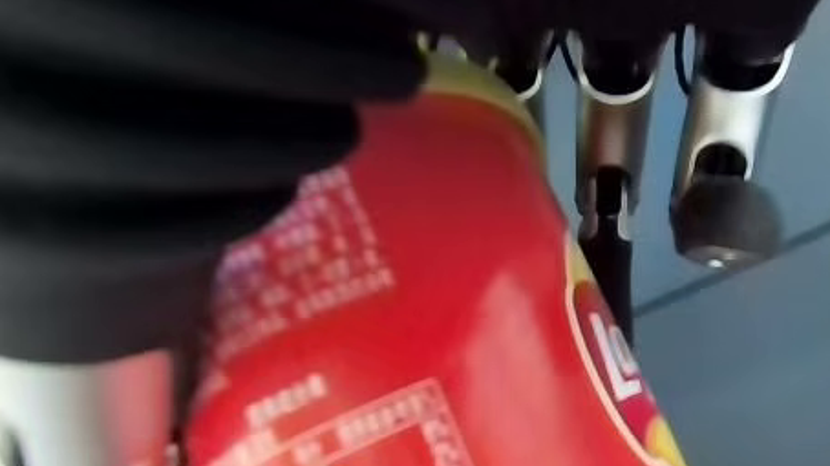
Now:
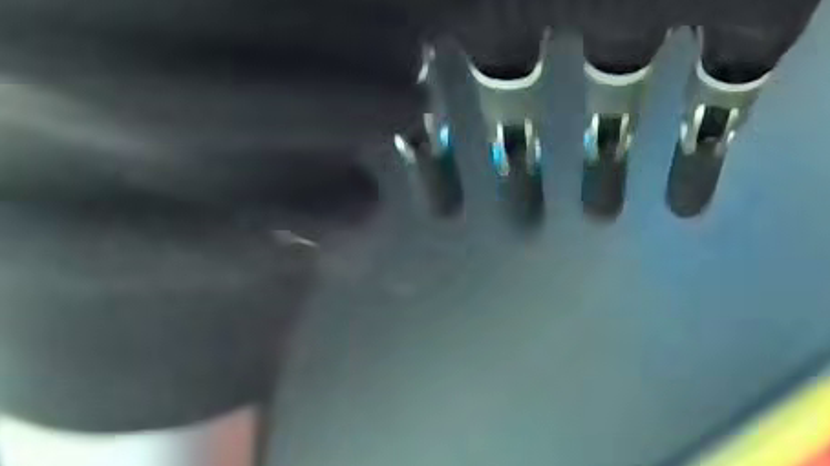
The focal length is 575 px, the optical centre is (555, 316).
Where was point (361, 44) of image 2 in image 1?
on the gripper
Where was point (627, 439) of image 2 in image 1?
hidden
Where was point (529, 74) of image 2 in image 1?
on the gripper
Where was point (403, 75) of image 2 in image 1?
on the gripper
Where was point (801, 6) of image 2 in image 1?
on the gripper
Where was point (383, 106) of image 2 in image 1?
on the gripper
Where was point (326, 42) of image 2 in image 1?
on the gripper
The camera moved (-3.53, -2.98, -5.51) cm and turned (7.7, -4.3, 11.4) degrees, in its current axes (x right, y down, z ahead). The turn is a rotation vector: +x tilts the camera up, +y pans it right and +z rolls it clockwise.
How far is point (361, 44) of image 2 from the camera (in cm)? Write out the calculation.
In image 1: it moves with the camera, so can't triangulate
Depth ≈ 6.0 cm
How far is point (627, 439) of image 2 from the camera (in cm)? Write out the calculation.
In image 1: hidden, so can't triangulate
Depth ≈ 31.2 cm
